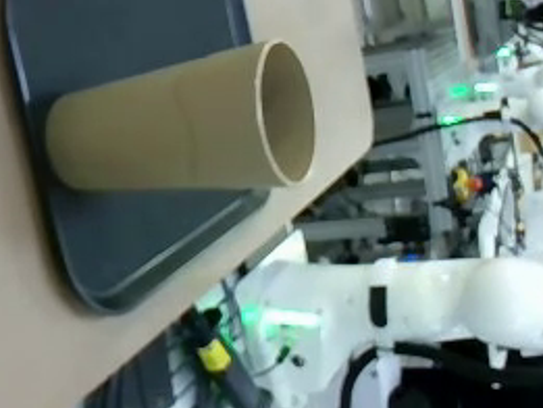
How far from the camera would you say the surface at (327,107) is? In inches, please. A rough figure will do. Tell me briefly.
Estimated at 38 in.
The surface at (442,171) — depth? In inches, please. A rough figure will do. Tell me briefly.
Roughly 89 in.
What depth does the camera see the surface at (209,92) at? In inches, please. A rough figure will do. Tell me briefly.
Roughly 16 in from the viewpoint.
